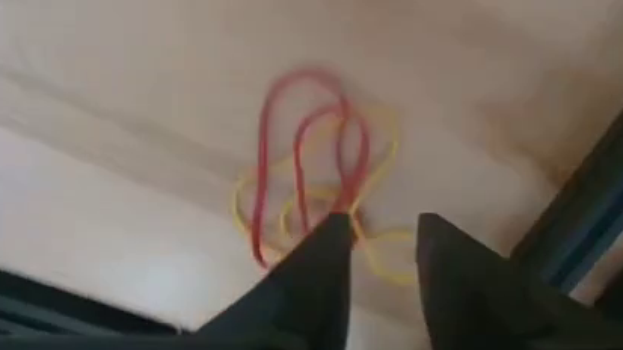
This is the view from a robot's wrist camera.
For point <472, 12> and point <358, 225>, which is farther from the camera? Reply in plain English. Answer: Point <358, 225> is the more distant one.
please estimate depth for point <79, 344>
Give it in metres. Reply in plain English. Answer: I'd estimate 0.035 m.
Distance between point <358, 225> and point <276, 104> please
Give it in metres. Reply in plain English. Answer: About 0.064 m apart.
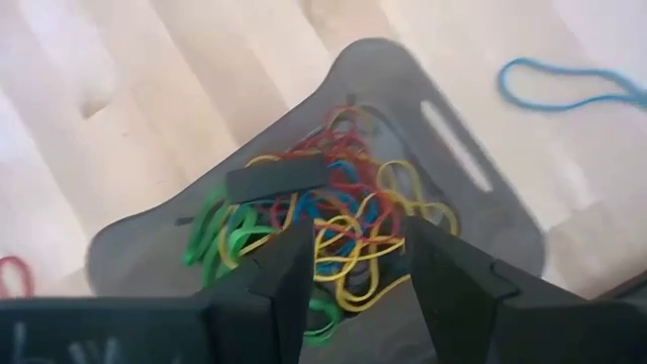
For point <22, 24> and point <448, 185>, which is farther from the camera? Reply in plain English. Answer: Point <22, 24> is the more distant one.
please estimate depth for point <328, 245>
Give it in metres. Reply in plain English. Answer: I'd estimate 0.196 m.
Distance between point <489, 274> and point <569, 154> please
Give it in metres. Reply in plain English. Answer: About 0.200 m apart.
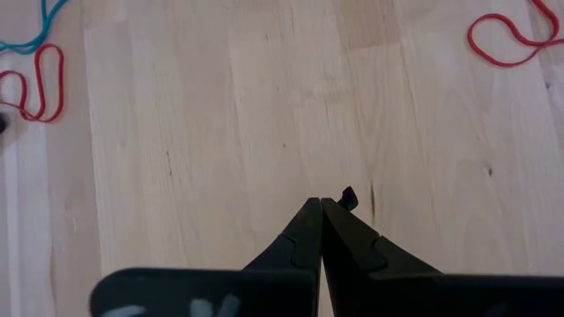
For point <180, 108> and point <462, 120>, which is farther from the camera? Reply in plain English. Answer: Point <180, 108> is the more distant one.
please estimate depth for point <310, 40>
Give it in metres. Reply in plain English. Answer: I'd estimate 0.237 m.
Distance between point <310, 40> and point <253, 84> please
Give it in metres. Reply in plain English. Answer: About 0.060 m apart.
